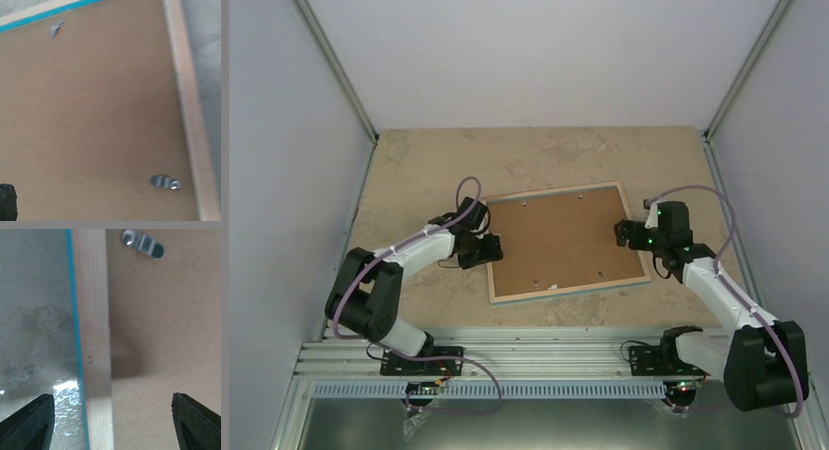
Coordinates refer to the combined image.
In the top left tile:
Measured against the claw, the small metal clip at (166, 182) lies right.
Counting only the direction the gripper points, the small metal clip at (166, 182) is ahead of the jaw tips by 3 inches.
